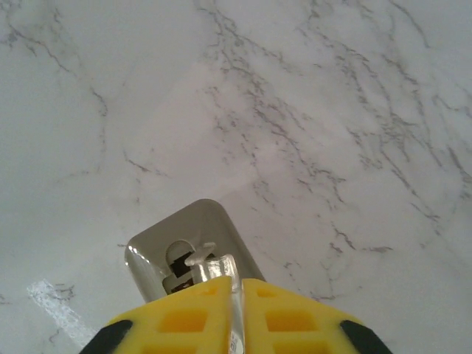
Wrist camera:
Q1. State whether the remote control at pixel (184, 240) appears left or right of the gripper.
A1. left

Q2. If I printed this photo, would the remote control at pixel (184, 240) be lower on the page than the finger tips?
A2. no

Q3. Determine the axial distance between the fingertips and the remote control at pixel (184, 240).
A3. 3.0cm

